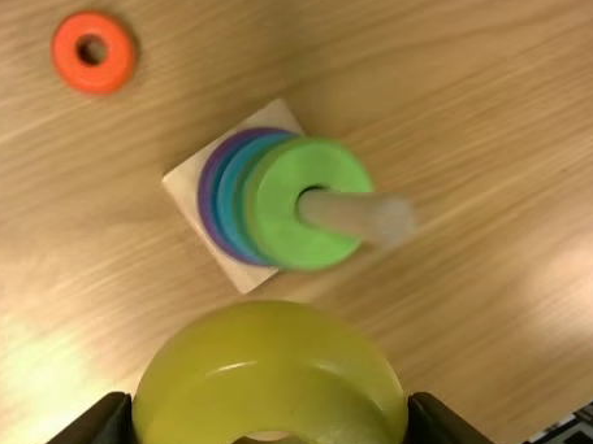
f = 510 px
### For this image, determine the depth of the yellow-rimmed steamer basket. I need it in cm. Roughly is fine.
No yellow-rimmed steamer basket in view.

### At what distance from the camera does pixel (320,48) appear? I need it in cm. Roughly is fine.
32 centimetres.

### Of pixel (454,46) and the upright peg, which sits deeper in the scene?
Pixel (454,46).

